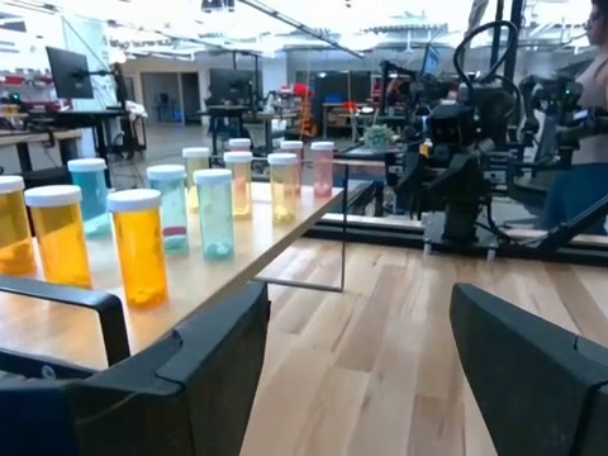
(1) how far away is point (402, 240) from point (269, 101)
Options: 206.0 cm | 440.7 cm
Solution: 440.7 cm
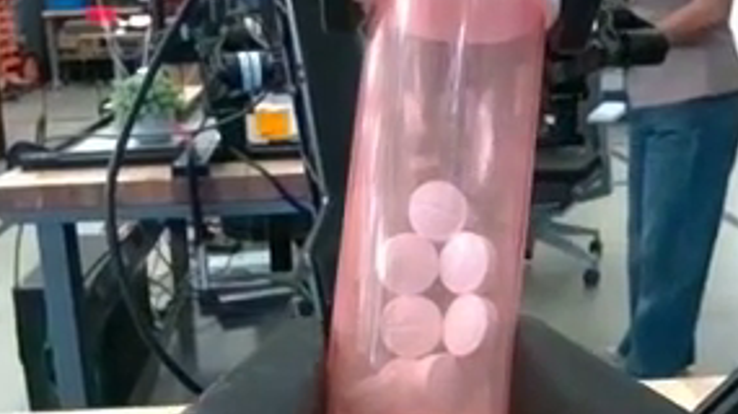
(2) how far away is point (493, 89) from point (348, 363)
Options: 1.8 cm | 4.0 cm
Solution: 4.0 cm
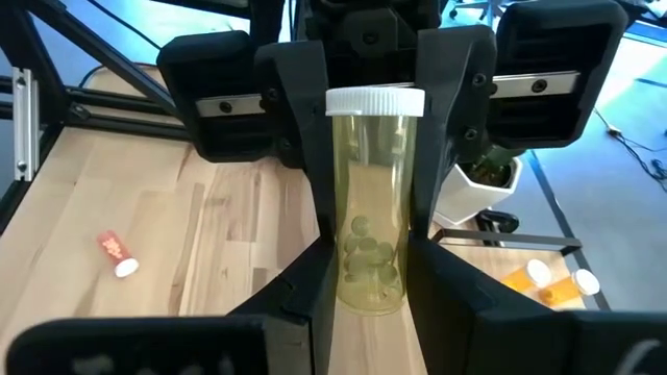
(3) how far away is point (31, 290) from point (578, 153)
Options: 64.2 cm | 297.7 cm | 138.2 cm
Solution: 297.7 cm
